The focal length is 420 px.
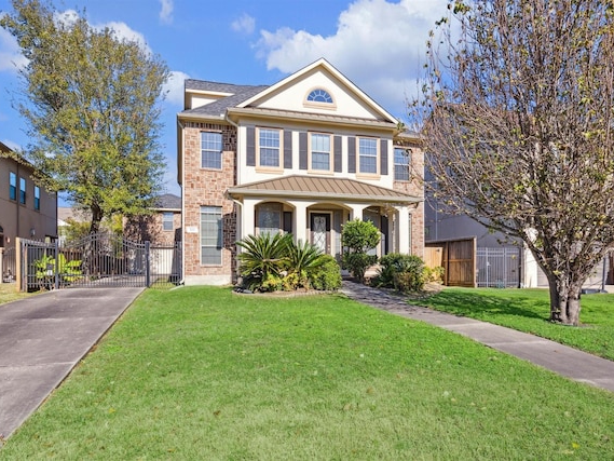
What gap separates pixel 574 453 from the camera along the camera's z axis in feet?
11.0

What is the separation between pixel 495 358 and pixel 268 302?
625 centimetres

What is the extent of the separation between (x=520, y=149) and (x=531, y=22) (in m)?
2.37

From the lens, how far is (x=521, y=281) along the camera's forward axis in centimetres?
1716

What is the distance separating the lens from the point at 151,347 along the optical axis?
6.48 metres

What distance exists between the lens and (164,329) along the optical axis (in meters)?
7.73

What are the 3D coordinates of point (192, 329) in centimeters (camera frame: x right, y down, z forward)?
(-211, 183, 762)

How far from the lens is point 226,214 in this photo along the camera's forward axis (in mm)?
16751

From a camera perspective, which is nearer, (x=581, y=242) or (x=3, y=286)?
(x=581, y=242)

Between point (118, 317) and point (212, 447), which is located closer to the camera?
point (212, 447)

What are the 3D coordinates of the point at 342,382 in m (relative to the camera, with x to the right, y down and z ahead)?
(0.41, 1.77, 4.84)

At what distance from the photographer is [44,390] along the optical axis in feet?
15.2

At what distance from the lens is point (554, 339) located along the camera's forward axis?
7.23m

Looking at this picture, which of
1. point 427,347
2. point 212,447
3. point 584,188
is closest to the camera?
point 212,447

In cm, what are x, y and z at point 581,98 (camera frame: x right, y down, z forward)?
(485, -233, 749)

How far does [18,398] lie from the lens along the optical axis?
441 centimetres

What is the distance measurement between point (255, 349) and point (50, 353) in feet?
10.1

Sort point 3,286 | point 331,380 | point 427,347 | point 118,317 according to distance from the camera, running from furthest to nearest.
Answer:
point 3,286 > point 118,317 > point 427,347 > point 331,380

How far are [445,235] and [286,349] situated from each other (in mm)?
22290

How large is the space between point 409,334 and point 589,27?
636cm

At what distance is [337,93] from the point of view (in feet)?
57.7

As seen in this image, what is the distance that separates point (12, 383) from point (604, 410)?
6492 millimetres

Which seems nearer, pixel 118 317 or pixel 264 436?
pixel 264 436
